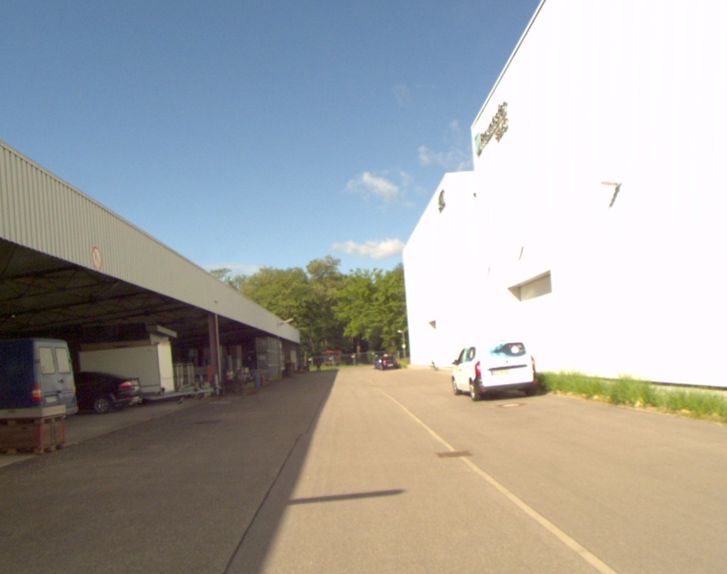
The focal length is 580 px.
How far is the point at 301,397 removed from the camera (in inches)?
941

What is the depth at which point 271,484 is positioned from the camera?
7.46m

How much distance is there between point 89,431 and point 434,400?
11.7 m

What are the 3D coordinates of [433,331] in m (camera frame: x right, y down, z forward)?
(6.62, 4.57, 57.38)

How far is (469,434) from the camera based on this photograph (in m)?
12.0

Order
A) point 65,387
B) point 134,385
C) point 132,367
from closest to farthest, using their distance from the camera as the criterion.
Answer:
1. point 65,387
2. point 134,385
3. point 132,367

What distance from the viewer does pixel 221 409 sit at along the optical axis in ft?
64.2

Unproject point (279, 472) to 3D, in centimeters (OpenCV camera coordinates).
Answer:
(-129, 277, 828)

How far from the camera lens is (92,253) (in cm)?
1347

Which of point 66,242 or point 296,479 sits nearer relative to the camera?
point 296,479

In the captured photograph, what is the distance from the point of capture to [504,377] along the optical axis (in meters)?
16.3

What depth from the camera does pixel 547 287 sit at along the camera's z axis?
2647cm

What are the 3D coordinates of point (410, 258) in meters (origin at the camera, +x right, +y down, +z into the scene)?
(5.24, -3.04, 71.60)

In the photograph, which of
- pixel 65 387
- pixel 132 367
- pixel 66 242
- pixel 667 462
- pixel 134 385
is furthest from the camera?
pixel 132 367

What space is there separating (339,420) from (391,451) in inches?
206

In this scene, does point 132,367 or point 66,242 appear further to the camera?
point 132,367

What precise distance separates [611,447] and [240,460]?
20.1 feet

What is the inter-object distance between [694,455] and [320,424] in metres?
8.13

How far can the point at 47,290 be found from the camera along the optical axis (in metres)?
22.3

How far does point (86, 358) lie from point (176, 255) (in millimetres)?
5411

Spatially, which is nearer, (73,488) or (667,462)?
(73,488)

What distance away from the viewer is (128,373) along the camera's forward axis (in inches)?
828

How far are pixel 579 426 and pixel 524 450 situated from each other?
261 cm
